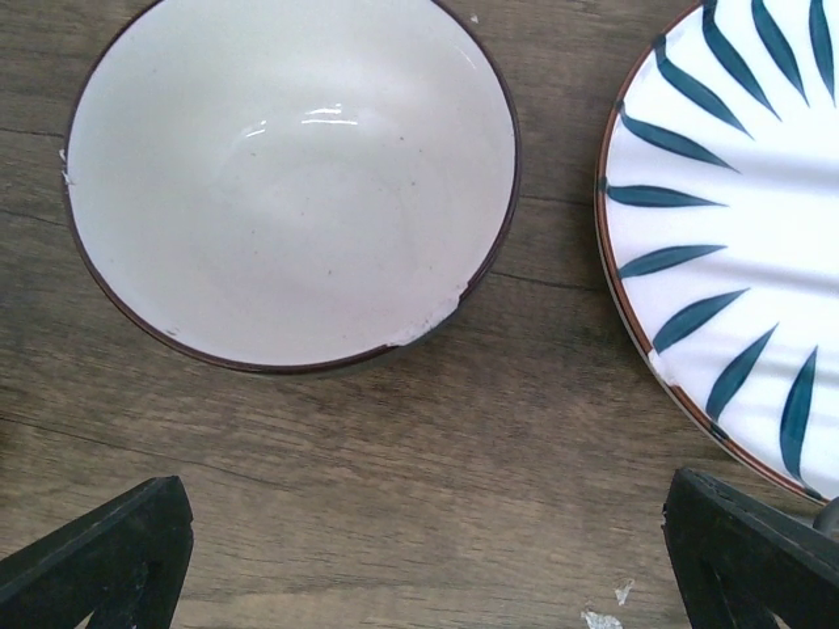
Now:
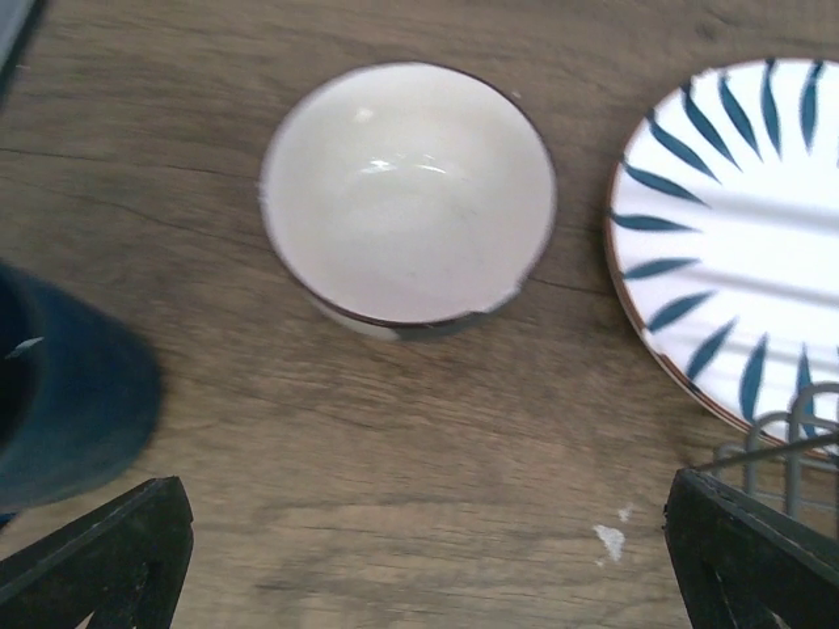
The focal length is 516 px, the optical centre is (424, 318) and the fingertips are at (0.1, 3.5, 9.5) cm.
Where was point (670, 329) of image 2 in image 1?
[684, 347]
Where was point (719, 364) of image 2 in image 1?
[751, 395]
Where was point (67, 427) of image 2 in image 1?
out of view
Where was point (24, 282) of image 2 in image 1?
out of view
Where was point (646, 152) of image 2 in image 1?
[651, 96]
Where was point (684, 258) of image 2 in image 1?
[703, 245]
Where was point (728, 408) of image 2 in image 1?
[764, 458]
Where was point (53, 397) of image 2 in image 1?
out of view
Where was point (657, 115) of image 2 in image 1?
[666, 44]
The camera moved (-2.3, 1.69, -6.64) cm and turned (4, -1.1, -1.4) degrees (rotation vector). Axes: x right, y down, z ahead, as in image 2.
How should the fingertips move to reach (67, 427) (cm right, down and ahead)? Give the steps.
Match in image 1: out of view, so can't triangulate
Depth ~ 16.4 cm
Right of the camera ~ -11.5 cm
Down from the camera ~ 3.5 cm
From the fingertips = (right, down, depth) - fingertips = (-11.5, 3.5, 16.4) - (0.1, 3.5, 9.5) = (-11.6, 0.0, 6.9) cm
Between the fingers? no
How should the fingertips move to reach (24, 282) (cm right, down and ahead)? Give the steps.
Match in image 1: out of view, so can't triangulate
Depth ~ 16.4 cm
Right of the camera ~ -12.9 cm
Down from the camera ~ -1.2 cm
From the fingertips = (right, down, depth) - fingertips = (-12.9, -1.2, 16.4) - (0.1, 3.5, 9.5) = (-13.0, -4.7, 6.9) cm
Between the fingers? no
